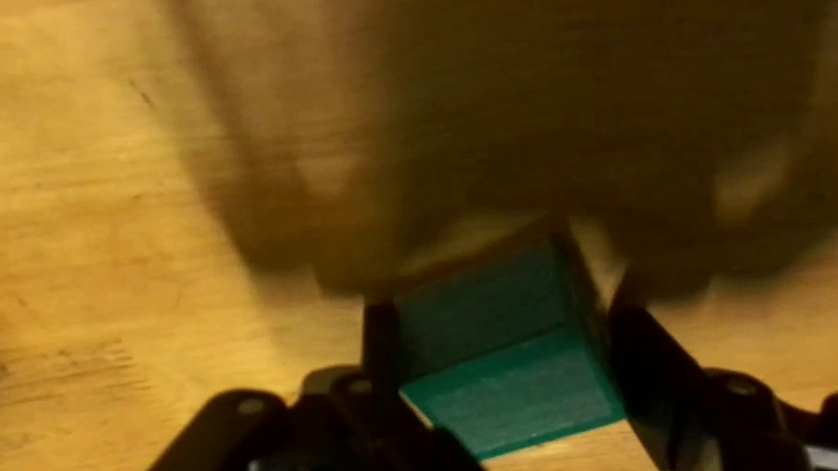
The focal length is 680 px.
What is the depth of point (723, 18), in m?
0.112
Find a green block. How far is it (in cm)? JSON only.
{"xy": [520, 394], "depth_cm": 14.2}
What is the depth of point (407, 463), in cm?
9.4
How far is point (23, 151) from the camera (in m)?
0.129
